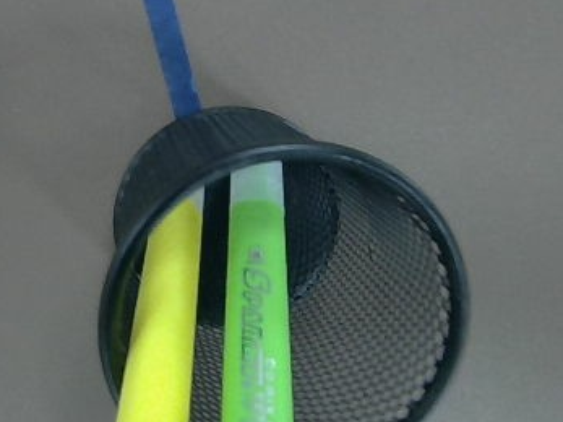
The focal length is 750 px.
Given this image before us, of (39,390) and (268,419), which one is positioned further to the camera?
(39,390)

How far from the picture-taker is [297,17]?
0.26m

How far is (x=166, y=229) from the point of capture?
203 millimetres

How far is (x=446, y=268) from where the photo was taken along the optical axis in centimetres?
21.1

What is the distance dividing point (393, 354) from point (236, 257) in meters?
0.06

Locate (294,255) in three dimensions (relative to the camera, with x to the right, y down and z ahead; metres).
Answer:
(0.004, 0.016, 0.271)

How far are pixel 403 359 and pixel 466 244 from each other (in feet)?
0.29

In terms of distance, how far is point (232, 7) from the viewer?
0.26 metres

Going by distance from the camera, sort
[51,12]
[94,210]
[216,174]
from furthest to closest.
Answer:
[94,210]
[51,12]
[216,174]

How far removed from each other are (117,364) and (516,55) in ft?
0.60

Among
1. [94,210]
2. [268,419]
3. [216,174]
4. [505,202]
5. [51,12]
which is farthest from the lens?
[505,202]

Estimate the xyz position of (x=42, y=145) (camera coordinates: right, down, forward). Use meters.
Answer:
(-0.083, -0.023, 0.253)

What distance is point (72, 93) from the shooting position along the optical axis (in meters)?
0.25

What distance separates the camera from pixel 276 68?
264 mm

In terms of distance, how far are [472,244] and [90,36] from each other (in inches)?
6.43

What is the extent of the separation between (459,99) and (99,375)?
0.550ft

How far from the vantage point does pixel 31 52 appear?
9.58 inches

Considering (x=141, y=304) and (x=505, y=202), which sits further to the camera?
(x=505, y=202)

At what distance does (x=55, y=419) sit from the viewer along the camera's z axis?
28.1 cm

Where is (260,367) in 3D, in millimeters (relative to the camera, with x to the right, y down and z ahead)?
(-5, 35, 174)

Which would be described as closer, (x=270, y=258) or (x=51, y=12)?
(x=270, y=258)

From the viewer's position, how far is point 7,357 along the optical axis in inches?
10.63
